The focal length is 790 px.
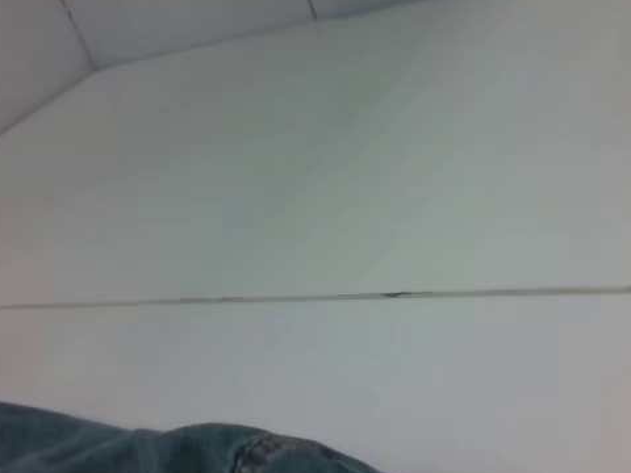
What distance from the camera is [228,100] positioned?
2.888 feet

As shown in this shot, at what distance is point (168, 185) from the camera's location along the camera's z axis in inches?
27.73

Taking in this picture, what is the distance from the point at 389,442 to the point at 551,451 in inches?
2.58

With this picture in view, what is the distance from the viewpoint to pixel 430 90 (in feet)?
2.25

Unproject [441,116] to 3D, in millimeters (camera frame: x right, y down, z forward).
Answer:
(99, -95, 627)

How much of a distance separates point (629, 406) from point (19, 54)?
98.2 centimetres

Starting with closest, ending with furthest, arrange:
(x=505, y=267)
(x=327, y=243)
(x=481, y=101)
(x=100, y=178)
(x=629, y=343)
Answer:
1. (x=629, y=343)
2. (x=505, y=267)
3. (x=327, y=243)
4. (x=481, y=101)
5. (x=100, y=178)

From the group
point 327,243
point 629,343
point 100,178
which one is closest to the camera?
point 629,343

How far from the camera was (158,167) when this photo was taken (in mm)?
761

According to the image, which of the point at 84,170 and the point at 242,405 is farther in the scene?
the point at 84,170

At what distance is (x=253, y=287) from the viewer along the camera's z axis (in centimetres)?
48.8

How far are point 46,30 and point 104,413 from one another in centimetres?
83.7

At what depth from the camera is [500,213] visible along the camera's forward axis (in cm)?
46.3

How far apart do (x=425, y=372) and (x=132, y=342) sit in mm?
199

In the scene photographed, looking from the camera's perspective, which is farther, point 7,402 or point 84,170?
point 84,170

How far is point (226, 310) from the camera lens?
0.47 m

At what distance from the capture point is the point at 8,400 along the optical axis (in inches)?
18.61

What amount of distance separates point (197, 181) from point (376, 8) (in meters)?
0.43

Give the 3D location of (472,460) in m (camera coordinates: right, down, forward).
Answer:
(0.060, 0.086, 0.308)

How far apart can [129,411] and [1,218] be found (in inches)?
17.52

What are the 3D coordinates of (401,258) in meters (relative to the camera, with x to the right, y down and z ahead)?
(0.049, 0.012, 0.456)

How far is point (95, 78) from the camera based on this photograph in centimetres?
122.5

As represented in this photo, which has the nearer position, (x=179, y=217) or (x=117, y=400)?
(x=117, y=400)
